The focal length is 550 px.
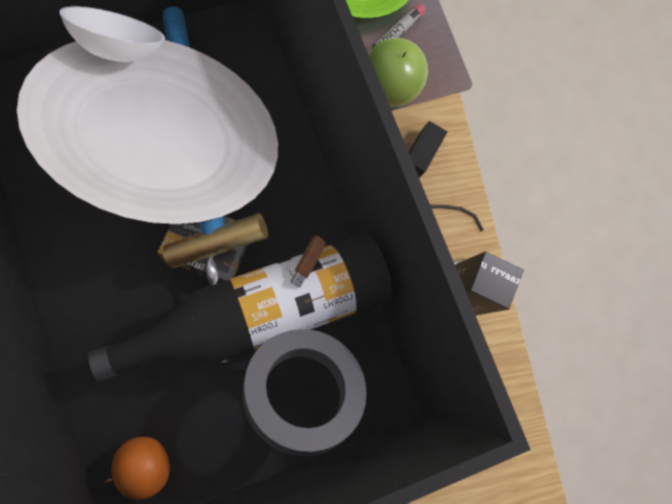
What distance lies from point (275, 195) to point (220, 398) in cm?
25.2

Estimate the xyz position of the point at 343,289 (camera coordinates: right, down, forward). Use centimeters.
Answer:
(0.6, 3.7, 54.3)

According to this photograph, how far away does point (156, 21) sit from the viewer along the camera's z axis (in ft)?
2.280

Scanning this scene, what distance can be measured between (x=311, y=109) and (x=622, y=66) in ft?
4.588

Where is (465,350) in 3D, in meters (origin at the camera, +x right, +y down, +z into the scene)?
(0.110, 0.084, 0.481)

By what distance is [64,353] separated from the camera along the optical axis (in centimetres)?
60.0

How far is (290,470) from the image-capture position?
2.006 feet

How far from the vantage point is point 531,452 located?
68.1 cm

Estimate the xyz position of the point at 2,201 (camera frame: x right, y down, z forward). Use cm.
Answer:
(-38.0, -5.8, 59.8)

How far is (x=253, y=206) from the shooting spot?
672 mm

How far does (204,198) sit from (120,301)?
190mm

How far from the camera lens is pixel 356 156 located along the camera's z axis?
1.902 feet

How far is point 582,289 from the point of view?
5.053 feet

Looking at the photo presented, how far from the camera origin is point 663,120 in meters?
1.691

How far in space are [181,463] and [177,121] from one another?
1.236 feet

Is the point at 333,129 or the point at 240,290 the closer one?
the point at 240,290

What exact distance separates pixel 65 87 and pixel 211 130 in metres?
0.151

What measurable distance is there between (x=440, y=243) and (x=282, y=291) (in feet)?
0.515

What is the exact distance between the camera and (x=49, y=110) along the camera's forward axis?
507 mm
